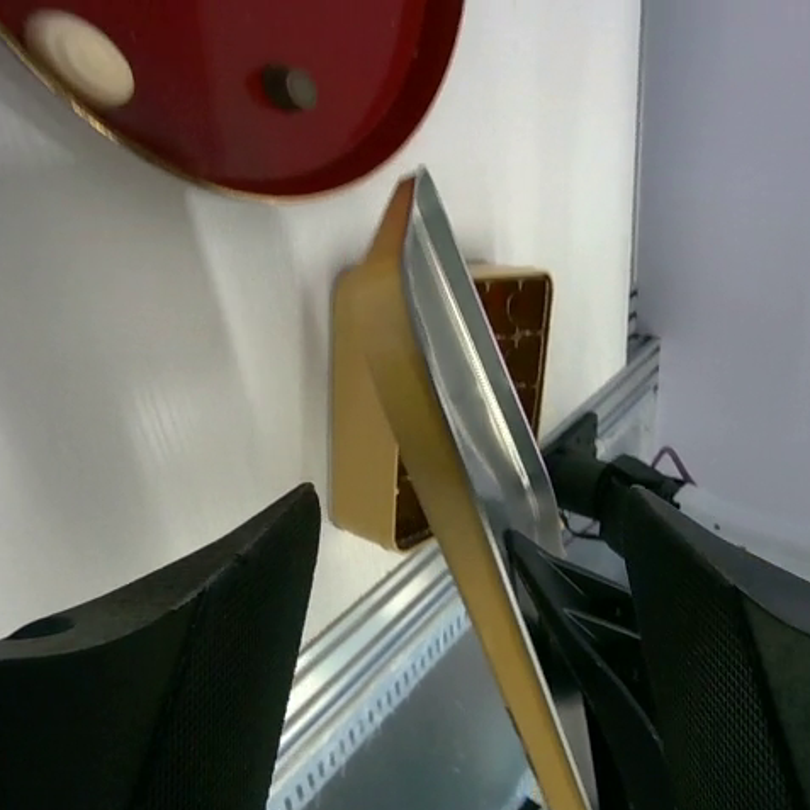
how far from the red plate at (265, 97) are the gripper tips right now
Give it in meters. 0.28
